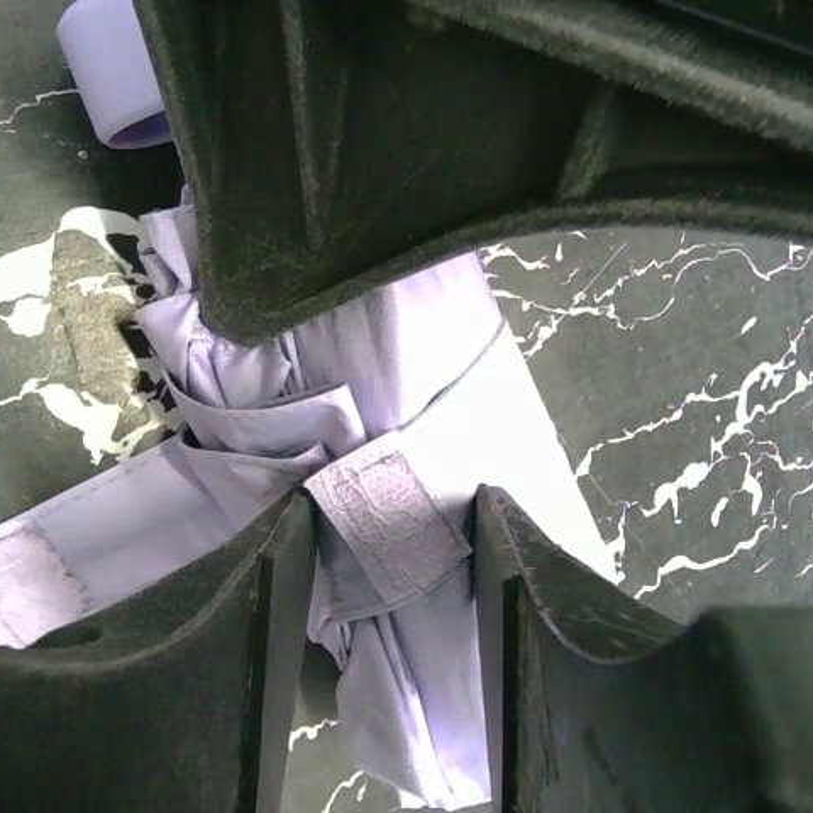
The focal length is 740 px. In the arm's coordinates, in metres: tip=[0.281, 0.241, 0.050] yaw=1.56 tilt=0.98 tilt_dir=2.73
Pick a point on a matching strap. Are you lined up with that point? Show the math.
Matching strap: at (0, 578)
Where the gripper would land if lowered straight down: (391, 500)
Error right in the picture ≈ -0.069 m
Error up in the picture ≈ -0.016 m
Picture right, in the arm's axes = (cos(yaw), sin(yaw)) = (cos(1.56), sin(1.56)) = (0.011, 1.000)
Picture up, in the arm's axes = (-sin(yaw), cos(yaw)) = (-1.000, 0.011)
Move = error right × picture right + error up × picture up = -0.069 × (0.011, 1.000) + (-0.016) × (-1.000, 0.011) = (0.015, -0.069) m
New position = tip + move = (0.281, 0.241) + (0.015, -0.069) = (0.296, 0.172) m
Length of the move = √(0.015² + (-0.069)²) = 0.071 m
Lined up (within 0.02 m)? 0.071 ≥ 0.02, so no
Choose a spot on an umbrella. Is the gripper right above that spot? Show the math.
Umbrella: at (422, 375)
Where the gripper would land if lowered straight down: (391, 500)
Error right in the picture ≈ 0.001 m
Error up in the picture ≈ 0.025 m
Picture right, in the arm's axes = (cos(yaw), sin(yaw)) = (cos(1.56), sin(1.56)) = (0.011, 1.000)
Picture up, in the arm's axes = (-sin(yaw), cos(yaw)) = (-1.000, 0.011)
Move = error right × picture right + error up × picture up = 0.001 × (0.011, 1.000) + 0.025 × (-1.000, 0.011) = (-0.025, 0.001) m
New position = tip + move = (0.281, 0.241) + (-0.025, 0.001) = (0.256, 0.242) m
Length of the move = √((-0.025)² + 0.001²) = 0.025 m
Lined up (within 0.02 m)? 0.025 ≥ 0.02, so no
